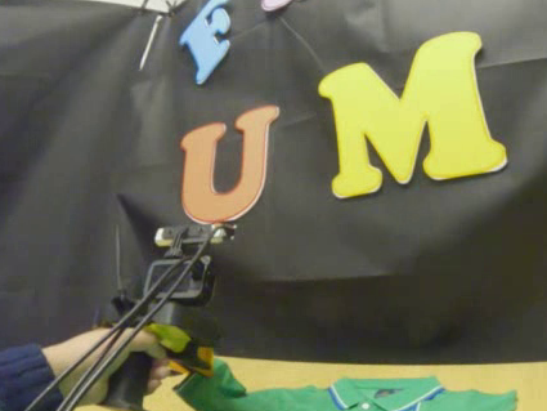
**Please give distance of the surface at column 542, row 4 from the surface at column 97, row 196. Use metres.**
1.264 m

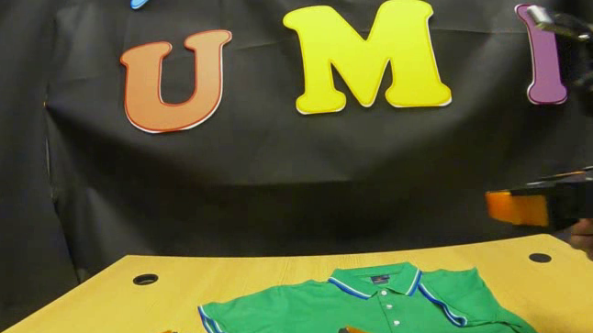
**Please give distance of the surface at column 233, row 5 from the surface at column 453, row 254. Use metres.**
0.793 m

